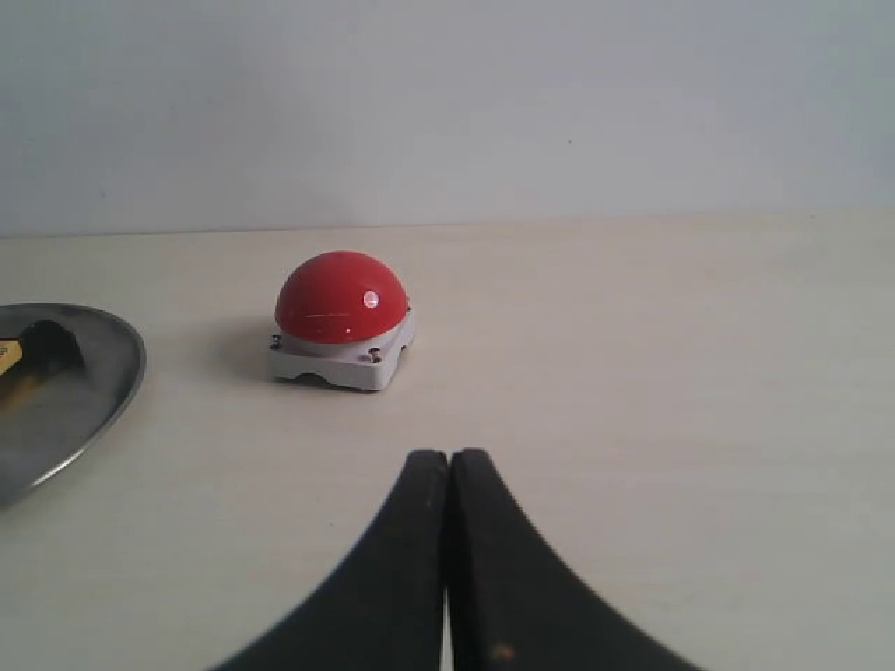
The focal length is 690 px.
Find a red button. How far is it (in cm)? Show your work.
Location: (343, 297)
Edge pixels: (278, 297), (406, 297)
Size in pixels = 406 − 278 = 128 px
Physical size ≈ 8.5 cm
Depth = focal length × physical size / size in pixels = 690 × 8.5 / 128 = 45.8 cm
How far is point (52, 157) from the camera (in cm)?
66.7
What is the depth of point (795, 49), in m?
0.589
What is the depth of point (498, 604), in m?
0.072
